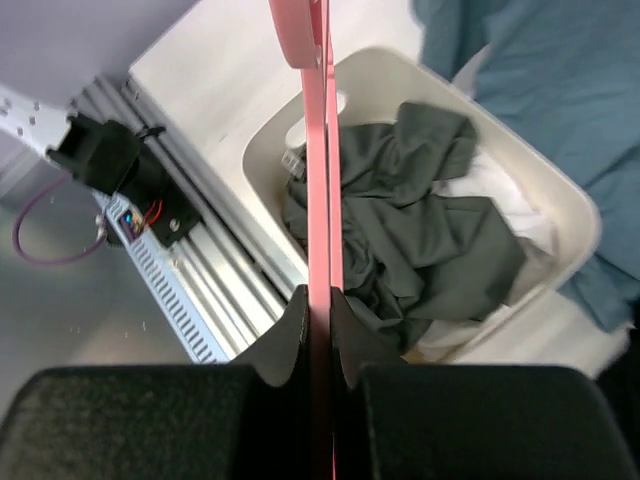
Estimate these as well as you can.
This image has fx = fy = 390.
Question: How much distance separates the camera from the bin at [585, 214]? (in mm) No need to be exact.
Answer: 292 mm.

Question: Estimate the true distance between the spot at [129, 173] and the spot at [534, 444]. (in mm) No need to be exact.
Answer: 555 mm.

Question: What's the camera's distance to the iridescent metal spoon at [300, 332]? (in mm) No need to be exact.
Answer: Not in the image.

